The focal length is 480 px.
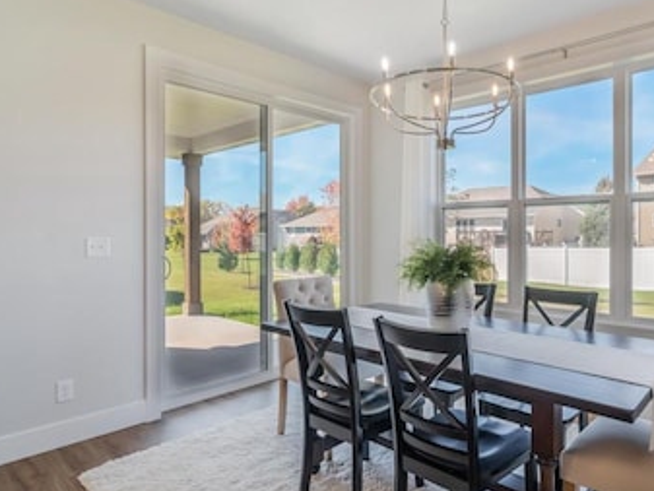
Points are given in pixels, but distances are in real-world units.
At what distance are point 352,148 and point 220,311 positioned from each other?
6.16 feet

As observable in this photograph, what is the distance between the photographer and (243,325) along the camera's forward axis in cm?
413

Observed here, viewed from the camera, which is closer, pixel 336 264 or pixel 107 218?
pixel 107 218

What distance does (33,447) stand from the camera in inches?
123

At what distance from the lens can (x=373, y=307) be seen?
3.22m

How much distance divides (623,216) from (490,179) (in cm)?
115

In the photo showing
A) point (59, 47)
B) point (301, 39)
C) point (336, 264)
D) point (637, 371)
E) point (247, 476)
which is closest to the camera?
point (637, 371)

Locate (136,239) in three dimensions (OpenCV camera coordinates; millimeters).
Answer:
(-1177, -46, 3467)

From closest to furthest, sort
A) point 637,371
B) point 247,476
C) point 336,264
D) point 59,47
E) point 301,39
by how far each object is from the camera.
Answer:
point 637,371 → point 247,476 → point 59,47 → point 301,39 → point 336,264

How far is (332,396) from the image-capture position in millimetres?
2242

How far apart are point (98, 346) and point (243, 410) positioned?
3.29 ft

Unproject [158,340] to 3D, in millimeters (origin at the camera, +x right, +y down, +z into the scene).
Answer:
(-1066, 629, 3550)

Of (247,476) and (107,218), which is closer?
(247,476)

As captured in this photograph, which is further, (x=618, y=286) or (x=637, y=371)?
(x=618, y=286)

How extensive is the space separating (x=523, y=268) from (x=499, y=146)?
40.2 inches

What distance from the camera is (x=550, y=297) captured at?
261 cm

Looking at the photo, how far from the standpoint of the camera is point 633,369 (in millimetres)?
1672

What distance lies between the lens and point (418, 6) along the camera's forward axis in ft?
9.94

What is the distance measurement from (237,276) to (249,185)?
0.74 m

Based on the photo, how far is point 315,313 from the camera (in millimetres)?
2106

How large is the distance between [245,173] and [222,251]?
2.12ft

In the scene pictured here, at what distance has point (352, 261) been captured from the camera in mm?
4617

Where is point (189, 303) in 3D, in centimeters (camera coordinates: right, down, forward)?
(-94, 42, 382)
